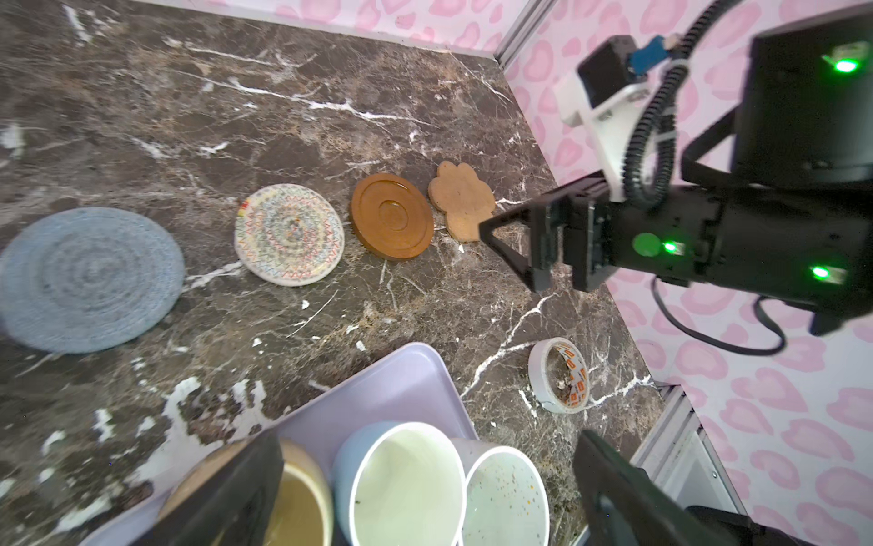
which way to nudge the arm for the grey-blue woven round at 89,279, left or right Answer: left
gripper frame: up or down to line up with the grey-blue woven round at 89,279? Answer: down
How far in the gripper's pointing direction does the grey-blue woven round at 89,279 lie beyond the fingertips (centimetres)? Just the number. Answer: 14.7
